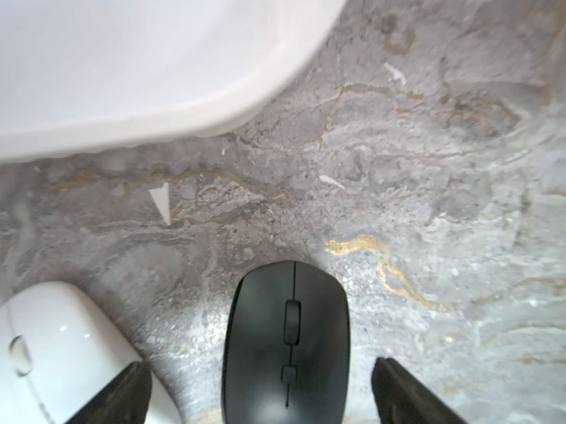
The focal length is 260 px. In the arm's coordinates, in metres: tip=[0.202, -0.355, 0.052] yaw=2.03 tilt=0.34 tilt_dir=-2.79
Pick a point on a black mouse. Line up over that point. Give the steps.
Black mouse: at (287, 345)
Spot straight below the gripper: (260, 340)
Error right in the picture ≈ 0.012 m
Error up in the picture ≈ -0.001 m
Picture right, in the arm's axes = (cos(yaw), sin(yaw)) = (cos(2.03), sin(2.03)) = (-0.443, 0.896)
Picture up, in the arm's axes = (-sin(yaw), cos(yaw)) = (-0.896, -0.443)
Move = error right * picture right + error up * picture up = 0.012 * (-0.443, 0.896) + (-0.001) * (-0.896, -0.443) = (-0.004, 0.011) m
Goal = tip + move = (0.202, -0.355) + (-0.004, 0.011) = (0.198, -0.344) m
Length of the move = sqrt((-0.004)^2 + 0.011^2) = 0.012 m
Lined up before moving (within 0.02 m)? 0.012 < 0.02, so yes
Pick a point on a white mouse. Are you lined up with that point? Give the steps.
White mouse: at (53, 353)
Spot straight below the gripper: (260, 340)
Error right in the picture ≈ -0.093 m
Error up in the picture ≈ -0.005 m
Picture right, in the arm's axes = (cos(yaw), sin(yaw)) = (cos(2.03), sin(2.03)) = (-0.443, 0.896)
Picture up, in the arm's axes = (-sin(yaw), cos(yaw)) = (-0.896, -0.443)
Move = error right * picture right + error up * picture up = -0.093 * (-0.443, 0.896) + (-0.005) * (-0.896, -0.443) = (0.046, -0.081) m
Goal = tip + move = (0.202, -0.355) + (0.046, -0.081) = (0.248, -0.436) m
Length of the move = sqrt(0.046^2 + (-0.081)^2) = 0.093 m
Lined up (within 0.02 m)? 0.093 >= 0.02, so no
